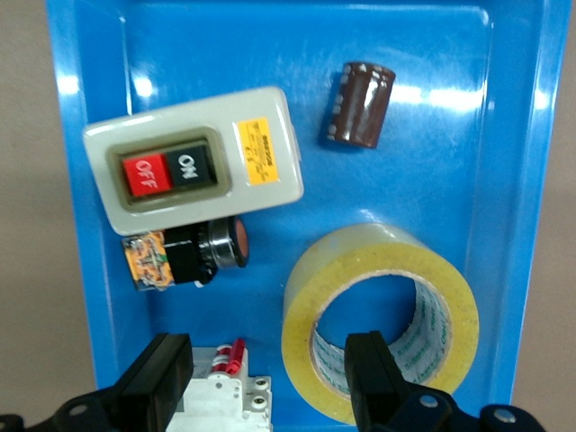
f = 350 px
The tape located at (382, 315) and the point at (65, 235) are 21.9 centimetres apart.
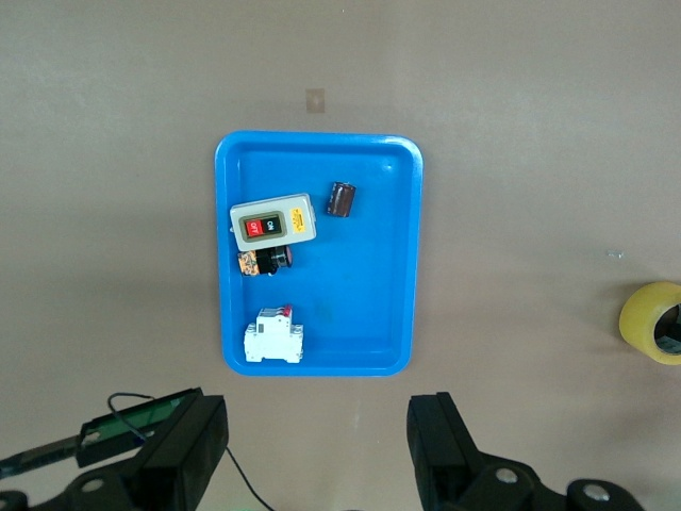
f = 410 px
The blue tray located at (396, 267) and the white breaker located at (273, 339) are 19.5 centimetres apart.
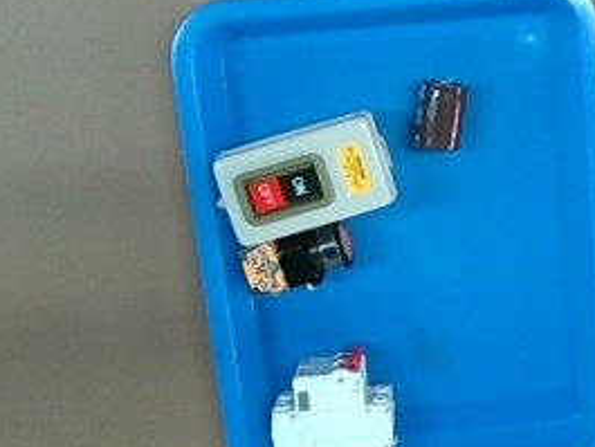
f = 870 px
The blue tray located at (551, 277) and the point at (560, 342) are 4.7 centimetres apart.
